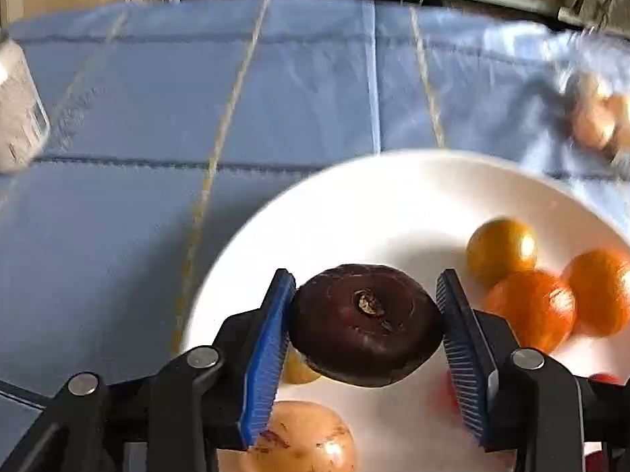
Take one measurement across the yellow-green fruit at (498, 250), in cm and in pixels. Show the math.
Physical size ~ 4.0 cm
Edges: (466, 267), (534, 232)
Size in the image = sqrt((534 - 466)**2 + (267 - 232)**2) = 76 px
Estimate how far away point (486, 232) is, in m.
0.204
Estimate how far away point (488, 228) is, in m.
0.204
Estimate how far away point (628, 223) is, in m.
0.273
